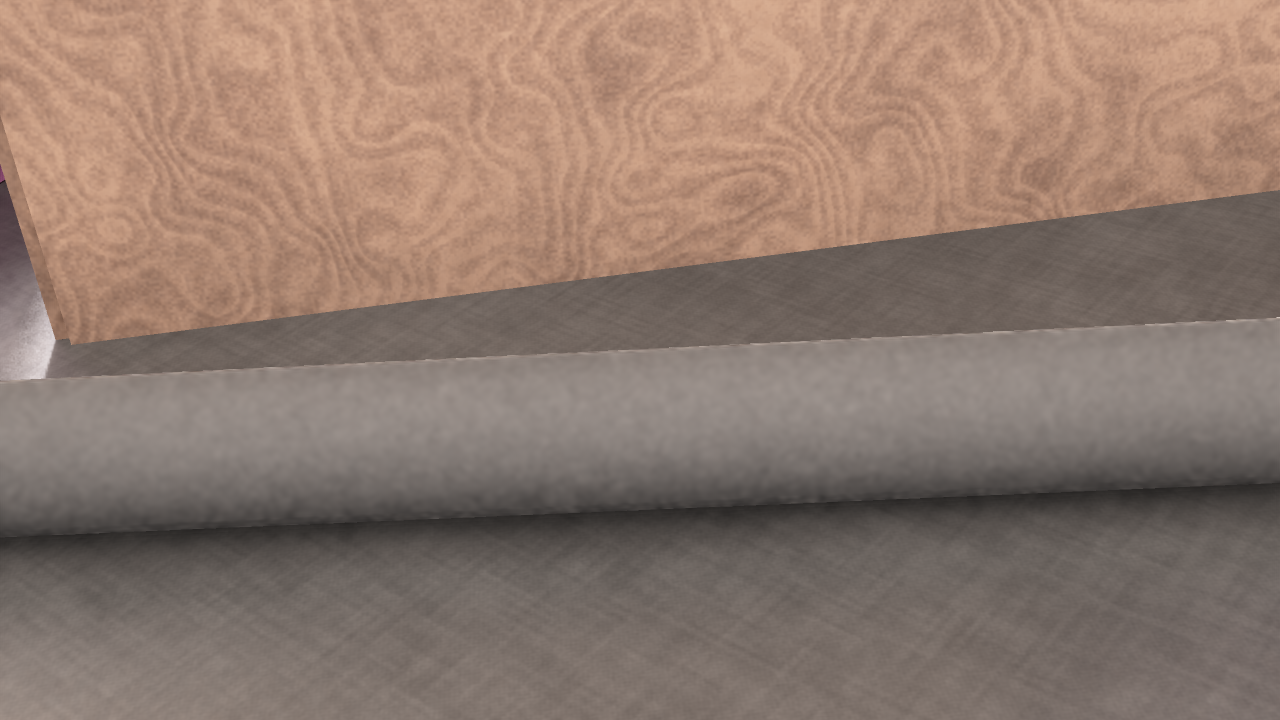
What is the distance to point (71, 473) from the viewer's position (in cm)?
24.3

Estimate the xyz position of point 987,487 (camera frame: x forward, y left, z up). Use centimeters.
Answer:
(24.0, -5.2, -1.9)

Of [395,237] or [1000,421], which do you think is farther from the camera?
[395,237]

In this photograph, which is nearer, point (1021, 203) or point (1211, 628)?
point (1211, 628)

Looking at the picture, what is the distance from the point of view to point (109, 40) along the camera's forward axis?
0.927ft

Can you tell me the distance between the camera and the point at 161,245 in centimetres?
30.4

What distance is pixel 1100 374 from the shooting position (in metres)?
0.233

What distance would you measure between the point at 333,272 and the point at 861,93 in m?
0.107

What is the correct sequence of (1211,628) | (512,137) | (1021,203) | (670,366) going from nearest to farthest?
(1211,628)
(670,366)
(512,137)
(1021,203)

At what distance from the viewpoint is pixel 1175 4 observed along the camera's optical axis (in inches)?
11.98

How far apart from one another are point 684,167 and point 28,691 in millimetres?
151

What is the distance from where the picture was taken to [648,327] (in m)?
0.301

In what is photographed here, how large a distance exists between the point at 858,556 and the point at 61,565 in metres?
0.125

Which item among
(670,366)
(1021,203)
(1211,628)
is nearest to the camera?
(1211,628)

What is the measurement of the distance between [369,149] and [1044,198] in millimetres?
134

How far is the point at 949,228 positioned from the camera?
0.323 meters

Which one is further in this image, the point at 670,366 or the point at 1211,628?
the point at 670,366

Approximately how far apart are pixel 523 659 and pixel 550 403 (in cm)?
3.8

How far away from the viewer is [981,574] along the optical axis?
0.234 meters

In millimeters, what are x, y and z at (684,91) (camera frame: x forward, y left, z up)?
(301, -8, 50)

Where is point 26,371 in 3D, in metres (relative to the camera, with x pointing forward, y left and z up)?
(0.305, 0.117, -0.002)

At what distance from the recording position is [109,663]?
232 mm
